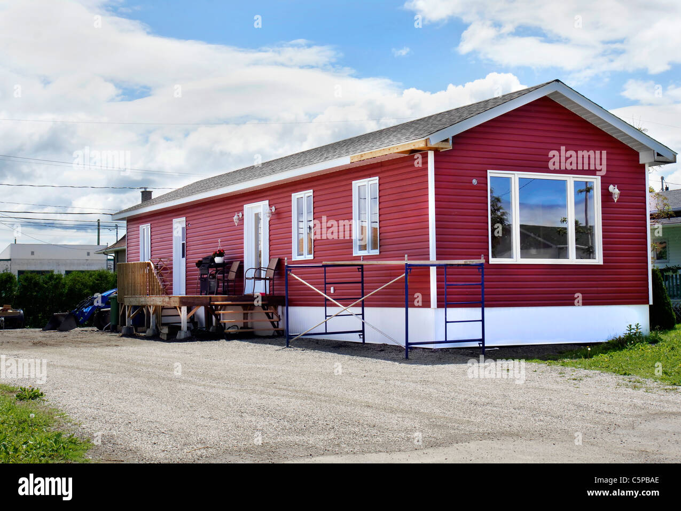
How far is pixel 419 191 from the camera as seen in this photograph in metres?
12.5

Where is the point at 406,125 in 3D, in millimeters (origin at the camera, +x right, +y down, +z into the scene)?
(1503, -2940, 15738)

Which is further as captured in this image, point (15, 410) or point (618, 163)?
point (618, 163)

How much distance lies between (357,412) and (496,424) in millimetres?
1356

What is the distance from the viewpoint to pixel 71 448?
5.22 metres

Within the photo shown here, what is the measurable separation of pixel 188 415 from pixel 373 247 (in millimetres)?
7697

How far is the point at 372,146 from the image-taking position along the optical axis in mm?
13877

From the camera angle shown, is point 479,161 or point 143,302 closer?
point 479,161

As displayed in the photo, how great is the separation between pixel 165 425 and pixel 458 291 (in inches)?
287

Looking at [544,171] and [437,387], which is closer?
[437,387]

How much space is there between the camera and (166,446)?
17.8ft

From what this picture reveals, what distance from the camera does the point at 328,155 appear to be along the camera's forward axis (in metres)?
15.4

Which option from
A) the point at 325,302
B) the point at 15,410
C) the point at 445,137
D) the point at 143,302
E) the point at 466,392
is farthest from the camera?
the point at 143,302

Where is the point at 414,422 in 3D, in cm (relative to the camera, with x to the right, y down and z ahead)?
(68, 154, 642)

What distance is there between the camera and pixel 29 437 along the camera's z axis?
5.46 m

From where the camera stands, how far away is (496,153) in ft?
42.4

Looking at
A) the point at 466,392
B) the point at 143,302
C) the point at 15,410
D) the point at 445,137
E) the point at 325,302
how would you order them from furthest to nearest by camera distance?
the point at 143,302, the point at 325,302, the point at 445,137, the point at 466,392, the point at 15,410

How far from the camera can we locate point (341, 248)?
572 inches

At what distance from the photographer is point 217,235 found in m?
19.3

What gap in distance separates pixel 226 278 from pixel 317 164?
5551 millimetres

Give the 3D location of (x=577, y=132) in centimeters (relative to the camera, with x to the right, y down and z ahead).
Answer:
(471, -244, 1377)

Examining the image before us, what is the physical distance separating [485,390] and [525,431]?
2220mm

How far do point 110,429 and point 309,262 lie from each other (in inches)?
382
